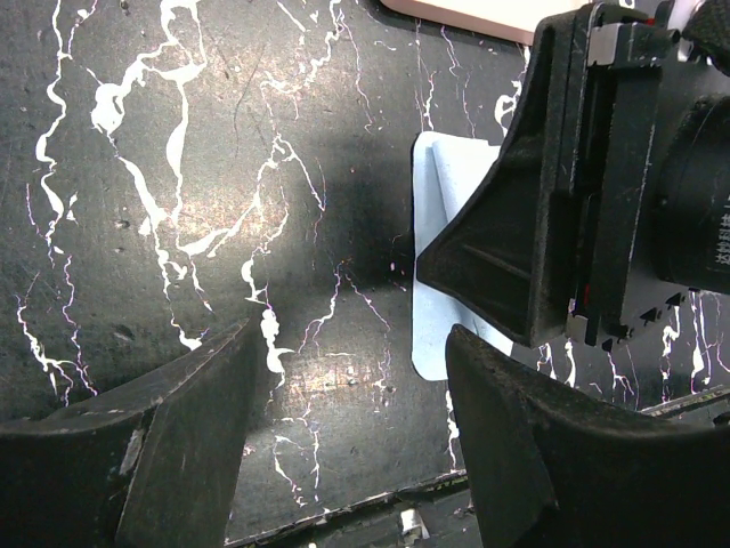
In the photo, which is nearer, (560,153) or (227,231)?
(560,153)

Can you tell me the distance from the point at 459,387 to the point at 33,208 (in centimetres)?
16.5

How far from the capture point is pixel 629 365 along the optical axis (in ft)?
1.019

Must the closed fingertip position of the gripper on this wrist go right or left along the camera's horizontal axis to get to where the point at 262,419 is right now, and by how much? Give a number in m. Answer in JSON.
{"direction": "left", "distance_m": 0.040}

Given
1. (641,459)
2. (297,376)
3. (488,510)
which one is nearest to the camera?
(641,459)

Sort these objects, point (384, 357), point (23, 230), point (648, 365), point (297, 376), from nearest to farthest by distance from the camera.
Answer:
point (23, 230)
point (297, 376)
point (384, 357)
point (648, 365)

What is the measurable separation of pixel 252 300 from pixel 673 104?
0.535ft

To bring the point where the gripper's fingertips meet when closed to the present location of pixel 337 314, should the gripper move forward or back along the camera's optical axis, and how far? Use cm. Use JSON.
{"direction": "forward", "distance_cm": 6.7}

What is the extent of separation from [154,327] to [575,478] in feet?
0.537

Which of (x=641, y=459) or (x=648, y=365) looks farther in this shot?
(x=648, y=365)

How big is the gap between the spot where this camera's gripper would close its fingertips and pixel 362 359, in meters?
0.075

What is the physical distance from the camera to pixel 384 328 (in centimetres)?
22.7

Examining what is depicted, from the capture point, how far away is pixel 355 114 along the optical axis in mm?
227

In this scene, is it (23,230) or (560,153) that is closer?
(560,153)

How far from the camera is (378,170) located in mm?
231

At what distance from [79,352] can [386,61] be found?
200mm

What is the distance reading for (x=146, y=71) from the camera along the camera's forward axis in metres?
0.185

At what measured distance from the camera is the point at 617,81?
11.4 cm

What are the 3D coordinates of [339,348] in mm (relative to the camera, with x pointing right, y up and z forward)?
(-8, -34, 216)

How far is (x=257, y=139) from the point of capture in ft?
0.670

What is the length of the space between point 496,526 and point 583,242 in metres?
0.088

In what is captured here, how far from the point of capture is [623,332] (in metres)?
0.134

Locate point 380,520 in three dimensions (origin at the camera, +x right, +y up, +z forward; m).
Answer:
(0.012, -0.122, 0.223)

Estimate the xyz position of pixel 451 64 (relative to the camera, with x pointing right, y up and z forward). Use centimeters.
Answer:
(5.5, 12.3, 25.7)

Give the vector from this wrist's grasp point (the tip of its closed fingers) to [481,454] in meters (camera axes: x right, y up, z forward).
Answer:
(0.032, -0.024, -0.043)

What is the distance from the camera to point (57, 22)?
0.172m

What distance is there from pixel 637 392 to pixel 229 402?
30.7 cm
